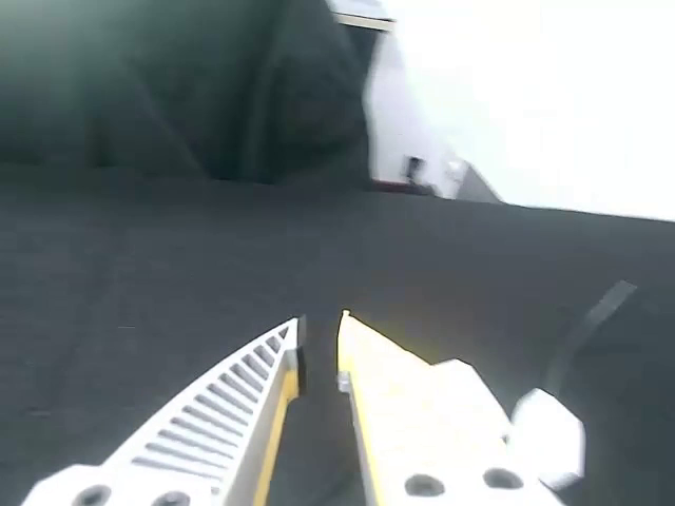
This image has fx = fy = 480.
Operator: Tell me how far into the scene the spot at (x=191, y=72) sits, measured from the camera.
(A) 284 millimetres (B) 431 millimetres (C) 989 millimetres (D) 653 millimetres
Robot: (B) 431 millimetres
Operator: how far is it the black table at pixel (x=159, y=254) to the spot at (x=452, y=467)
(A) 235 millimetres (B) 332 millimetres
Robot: (B) 332 millimetres
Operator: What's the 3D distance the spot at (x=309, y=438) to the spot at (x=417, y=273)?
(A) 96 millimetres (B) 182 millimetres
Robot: (B) 182 millimetres
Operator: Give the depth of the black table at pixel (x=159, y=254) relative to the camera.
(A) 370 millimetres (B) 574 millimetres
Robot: (A) 370 millimetres
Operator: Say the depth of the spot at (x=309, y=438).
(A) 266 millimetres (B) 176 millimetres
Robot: (A) 266 millimetres
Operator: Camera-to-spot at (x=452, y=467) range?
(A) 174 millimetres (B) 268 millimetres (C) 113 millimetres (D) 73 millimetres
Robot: (D) 73 millimetres
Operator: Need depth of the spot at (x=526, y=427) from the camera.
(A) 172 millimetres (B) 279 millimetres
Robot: (B) 279 millimetres
